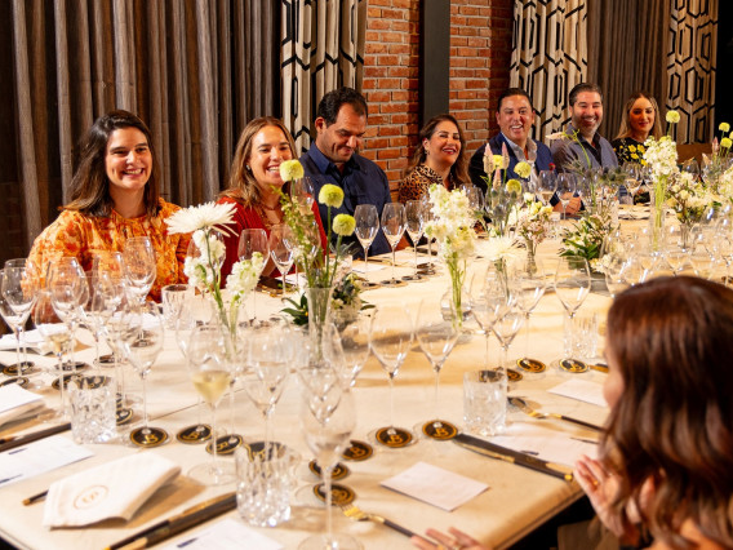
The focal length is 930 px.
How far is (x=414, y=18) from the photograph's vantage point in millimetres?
6152

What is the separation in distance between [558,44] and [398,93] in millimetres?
1579

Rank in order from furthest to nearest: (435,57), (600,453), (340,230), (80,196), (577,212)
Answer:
(435,57), (577,212), (80,196), (340,230), (600,453)

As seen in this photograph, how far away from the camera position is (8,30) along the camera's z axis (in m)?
4.08

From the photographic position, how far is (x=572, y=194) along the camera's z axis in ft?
14.2

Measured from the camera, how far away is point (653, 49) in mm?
8150

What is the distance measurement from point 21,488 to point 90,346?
0.85 m

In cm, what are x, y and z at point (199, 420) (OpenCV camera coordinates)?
(-34, 30, 193)

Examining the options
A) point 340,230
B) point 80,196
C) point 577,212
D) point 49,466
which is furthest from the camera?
point 577,212

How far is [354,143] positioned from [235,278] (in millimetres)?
2454

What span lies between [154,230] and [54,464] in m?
1.77

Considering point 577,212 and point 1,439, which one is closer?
point 1,439

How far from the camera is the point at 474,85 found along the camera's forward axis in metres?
6.74

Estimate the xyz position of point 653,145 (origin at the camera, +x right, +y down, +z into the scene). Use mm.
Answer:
(1080, -488, 3436)

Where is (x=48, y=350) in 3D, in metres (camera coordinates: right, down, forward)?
(-0.79, 0.19, 2.35)

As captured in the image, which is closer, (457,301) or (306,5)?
(457,301)

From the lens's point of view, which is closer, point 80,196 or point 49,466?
point 49,466

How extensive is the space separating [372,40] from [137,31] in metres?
1.81

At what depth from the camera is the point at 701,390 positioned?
112 centimetres

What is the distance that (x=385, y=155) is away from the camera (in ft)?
20.2

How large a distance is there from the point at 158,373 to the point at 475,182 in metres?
3.35

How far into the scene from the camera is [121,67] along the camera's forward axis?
432cm

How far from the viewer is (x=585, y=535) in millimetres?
2047
